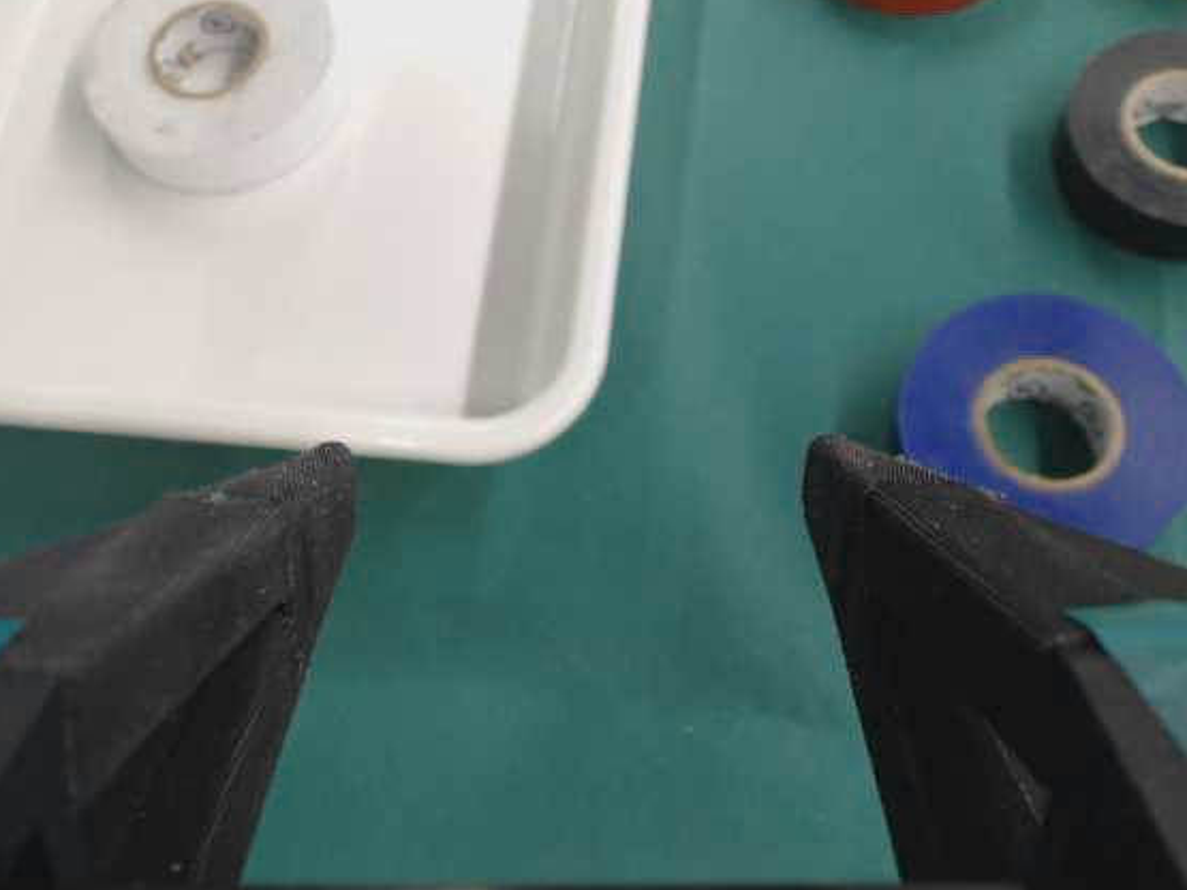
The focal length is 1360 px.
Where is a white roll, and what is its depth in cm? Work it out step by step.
Location: (214, 73)
Opposite edges: (89, 102), (337, 45)
Size in pixels = sqrt((337 - 89)^2 + (102 - 45)^2) = 254 px
Actual size ≈ 7.3 cm
Distance from the camera = focal length * actual size / size in pixels = 1360 * 7.3 / 254 = 39.1 cm
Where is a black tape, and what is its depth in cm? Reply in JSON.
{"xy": [1155, 208], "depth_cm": 36.2}
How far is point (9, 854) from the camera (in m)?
0.09
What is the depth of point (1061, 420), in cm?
35.6
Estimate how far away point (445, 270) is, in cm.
39.0
